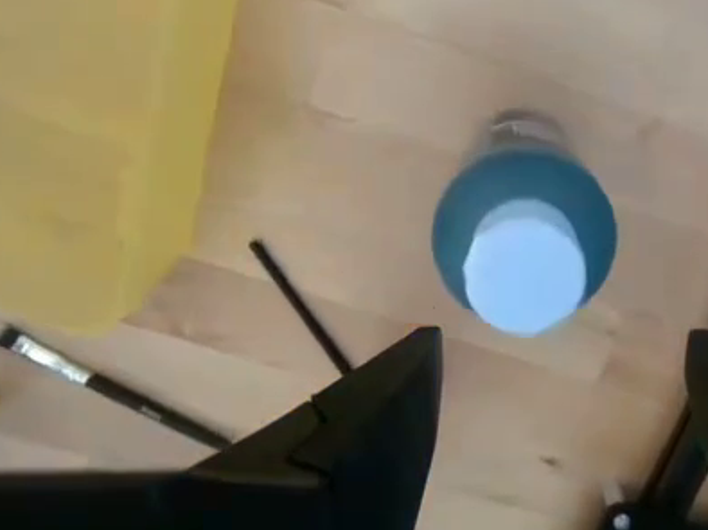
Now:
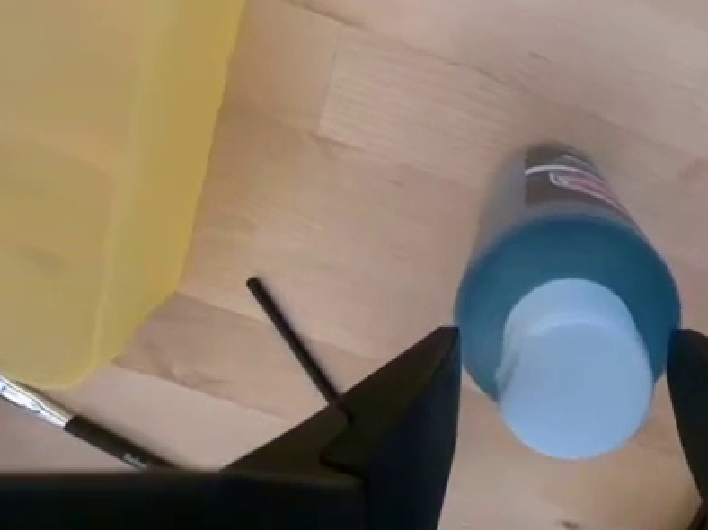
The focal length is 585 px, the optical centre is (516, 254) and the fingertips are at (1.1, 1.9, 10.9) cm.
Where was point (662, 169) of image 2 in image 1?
[620, 130]
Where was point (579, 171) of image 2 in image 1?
[540, 126]
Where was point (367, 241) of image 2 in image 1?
[357, 203]
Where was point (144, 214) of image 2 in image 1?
[160, 178]
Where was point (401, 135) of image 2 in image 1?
[385, 105]
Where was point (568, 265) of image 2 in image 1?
[523, 188]
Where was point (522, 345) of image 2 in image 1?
[484, 245]
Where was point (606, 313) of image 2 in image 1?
[551, 222]
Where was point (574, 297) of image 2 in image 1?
[526, 210]
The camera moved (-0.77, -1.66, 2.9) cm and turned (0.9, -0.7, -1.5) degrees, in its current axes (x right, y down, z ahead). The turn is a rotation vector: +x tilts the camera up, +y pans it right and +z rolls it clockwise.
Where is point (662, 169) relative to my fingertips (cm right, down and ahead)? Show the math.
In image 1: (620, 130)
Lens distortion: small
Corrected for the turn = (620, 130) rotated by (-0.9, 0.7, 1.5) degrees = (630, 142)
Shift in x = 630 - 662 = -32 px
Pixels from centre = 630 - 516 = 114 px
Depth = (focal length * move right - pixels from centre * move ahead) / shift = (585 * (-0.77) - 114 * 2.9) / (-32) = (-450.45 - 330.6) / (-32) = -781.05 / (-32) = 24.4 cm
Right of the camera = (x - centre x) * depth / focal length = (662 - 516) * 24.4 / 585 = 6.1 cm
Down from the camera = (y - centre y) * depth / focal length = (169 - 254) * 24.4 / 585 = -3.5 cm
From the fingertips = (right, down, depth) - fingertips = (6.1, -3.5, 24.4) - (1.1, 1.9, 10.9) = (5.0, -5.4, 13.5) cm
Would closing now pinch that exact spot? no
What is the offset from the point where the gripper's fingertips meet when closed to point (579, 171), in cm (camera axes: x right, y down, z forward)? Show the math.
In image 1: (540, 126)
Lens distortion: small
Corrected for the turn = (540, 126) rotated by (-0.9, 0.7, 1.5) degrees = (550, 136)
Shift in y = 136 - 171 = -35 px
Pixels from centre = 136 - 254 = -118 px
Depth = (focal length * move down - pixels from centre * move ahead) / shift = (585 * (-1.66) - (-118) * 2.9) / (-35) = (-971.1 - (-342.2)) / (-35) = -628.9 / (-35) = 18.0 cm
Right of the camera = (x - centre x) * depth / focal length = (579 - 516) * 18.0 / 585 = 1.9 cm
Down from the camera = (y - centre y) * depth / focal length = (171 - 254) * 18.0 / 585 = -2.6 cm
From the fingertips = (right, down, depth) - fingertips = (1.9, -2.6, 18.0) - (1.1, 1.9, 10.9) = (0.8, -4.5, 7.1) cm
Would closing now pinch that exact spot? no
